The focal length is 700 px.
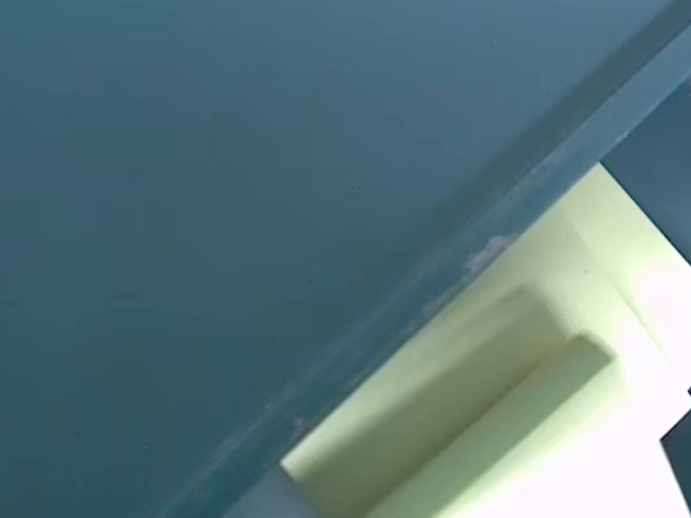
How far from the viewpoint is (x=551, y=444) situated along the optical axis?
0.145m

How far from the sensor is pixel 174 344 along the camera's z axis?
109 mm

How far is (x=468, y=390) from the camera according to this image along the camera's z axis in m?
0.165

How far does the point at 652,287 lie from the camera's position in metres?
0.164

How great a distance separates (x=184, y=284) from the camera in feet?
0.359

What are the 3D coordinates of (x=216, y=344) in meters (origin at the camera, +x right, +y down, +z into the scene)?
(-0.016, 0.011, 0.109)

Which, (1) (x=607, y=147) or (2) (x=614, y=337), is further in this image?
(2) (x=614, y=337)

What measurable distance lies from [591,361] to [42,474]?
102 millimetres

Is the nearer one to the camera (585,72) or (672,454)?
(585,72)

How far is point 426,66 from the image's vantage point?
0.108 metres

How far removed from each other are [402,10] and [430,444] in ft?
0.312

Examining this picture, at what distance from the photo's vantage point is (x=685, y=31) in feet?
0.338

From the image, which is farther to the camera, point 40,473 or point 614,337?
point 614,337

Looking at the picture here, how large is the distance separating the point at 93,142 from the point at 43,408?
0.111 feet

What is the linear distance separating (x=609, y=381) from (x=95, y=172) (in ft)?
0.344

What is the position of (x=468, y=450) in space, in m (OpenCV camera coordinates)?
(0.028, 0.039, 0.155)

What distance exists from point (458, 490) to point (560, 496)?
0.87 inches

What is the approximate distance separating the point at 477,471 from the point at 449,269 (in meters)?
0.057

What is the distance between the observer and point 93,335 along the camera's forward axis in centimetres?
11.0

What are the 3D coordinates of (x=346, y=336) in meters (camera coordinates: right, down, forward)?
(0.001, 0.010, 0.108)

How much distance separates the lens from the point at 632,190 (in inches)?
6.81
